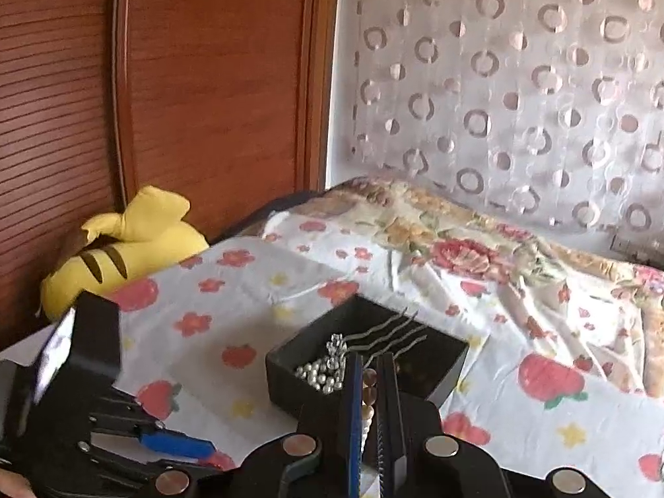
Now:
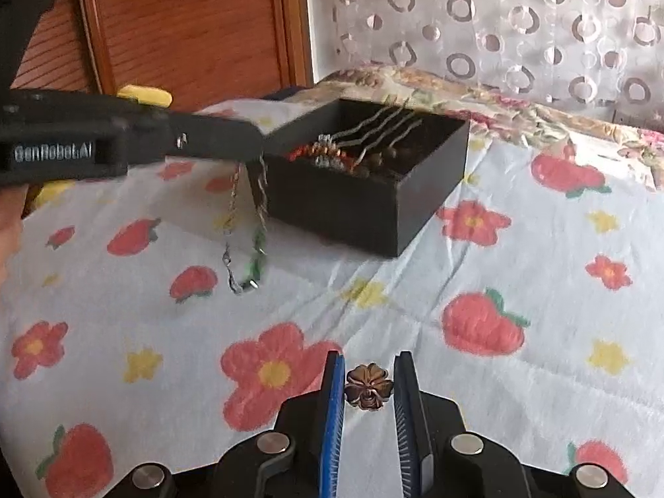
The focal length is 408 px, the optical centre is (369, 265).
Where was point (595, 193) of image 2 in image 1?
[571, 402]
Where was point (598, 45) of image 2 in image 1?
[606, 170]
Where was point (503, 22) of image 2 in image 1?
[516, 141]
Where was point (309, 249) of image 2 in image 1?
hidden
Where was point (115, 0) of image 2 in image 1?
[147, 84]
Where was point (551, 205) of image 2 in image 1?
[529, 417]
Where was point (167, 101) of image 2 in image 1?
[185, 207]
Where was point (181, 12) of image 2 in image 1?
[208, 105]
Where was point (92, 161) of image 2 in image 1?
moved
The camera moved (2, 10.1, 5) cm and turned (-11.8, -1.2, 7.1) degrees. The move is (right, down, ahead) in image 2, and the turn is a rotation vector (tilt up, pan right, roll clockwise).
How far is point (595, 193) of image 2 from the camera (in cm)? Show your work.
Same point in image 1: (571, 402)
Lens distortion: too large to triangulate
Estimated depth ≈ 32.5 cm
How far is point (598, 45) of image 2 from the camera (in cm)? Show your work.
Same point in image 1: (606, 170)
Lens distortion: too large to triangulate
Estimated depth ≈ 151.3 cm
